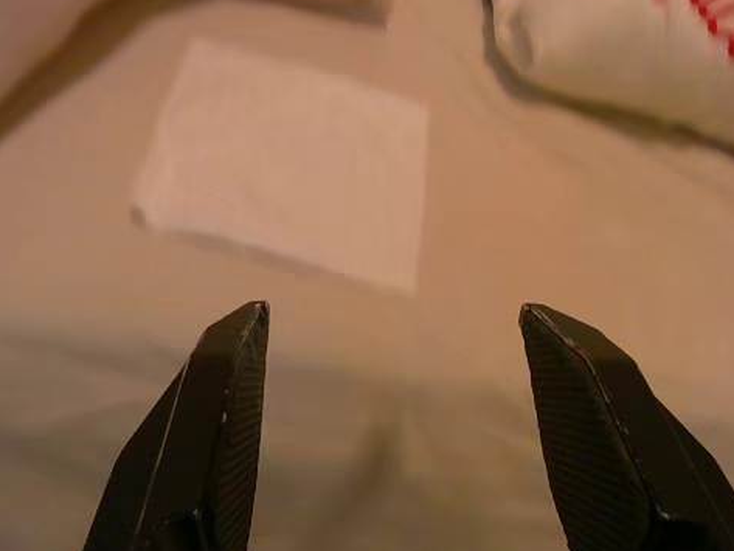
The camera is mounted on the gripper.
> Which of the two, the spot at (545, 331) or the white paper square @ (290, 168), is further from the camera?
the white paper square @ (290, 168)
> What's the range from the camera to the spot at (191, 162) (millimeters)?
223 millimeters
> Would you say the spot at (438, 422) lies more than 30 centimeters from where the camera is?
no
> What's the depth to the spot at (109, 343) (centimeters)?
19.8 centimeters
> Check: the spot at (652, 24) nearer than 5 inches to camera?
no
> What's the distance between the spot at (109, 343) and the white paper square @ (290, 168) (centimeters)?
8.9 centimeters
